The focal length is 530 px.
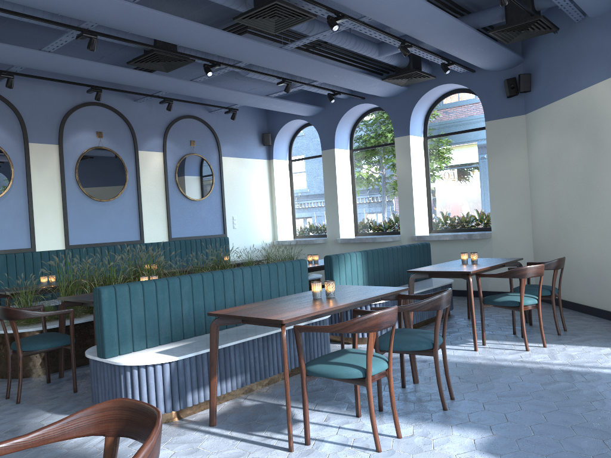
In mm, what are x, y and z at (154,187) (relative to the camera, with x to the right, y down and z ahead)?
(-2550, -699, 8921)

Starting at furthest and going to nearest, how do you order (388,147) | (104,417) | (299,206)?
(299,206) > (388,147) > (104,417)

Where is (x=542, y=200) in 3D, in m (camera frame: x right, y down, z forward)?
(3.27, -0.40, 7.32)

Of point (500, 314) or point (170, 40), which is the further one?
point (500, 314)

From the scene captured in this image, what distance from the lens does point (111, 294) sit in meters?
3.72

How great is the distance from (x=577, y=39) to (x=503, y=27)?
3.32ft

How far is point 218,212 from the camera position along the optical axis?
32.7 feet

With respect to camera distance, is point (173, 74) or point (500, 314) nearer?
point (500, 314)

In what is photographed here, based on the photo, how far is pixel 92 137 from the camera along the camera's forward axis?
814 cm

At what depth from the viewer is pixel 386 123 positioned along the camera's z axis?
973 centimetres

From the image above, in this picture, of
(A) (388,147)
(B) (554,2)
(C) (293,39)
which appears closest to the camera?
(B) (554,2)

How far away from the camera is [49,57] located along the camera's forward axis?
620 cm

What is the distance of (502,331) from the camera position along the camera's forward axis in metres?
5.77

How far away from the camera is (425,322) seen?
634 centimetres

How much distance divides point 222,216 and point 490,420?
7.39 meters

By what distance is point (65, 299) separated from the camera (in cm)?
485

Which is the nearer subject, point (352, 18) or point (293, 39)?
point (352, 18)

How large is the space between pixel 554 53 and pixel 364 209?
435 centimetres

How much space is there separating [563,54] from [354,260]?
12.3 ft

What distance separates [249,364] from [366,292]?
3.54ft

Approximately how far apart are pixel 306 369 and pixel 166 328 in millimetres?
1416

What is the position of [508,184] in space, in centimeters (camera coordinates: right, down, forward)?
(300, -66, 784)

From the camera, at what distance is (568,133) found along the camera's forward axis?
6.59m
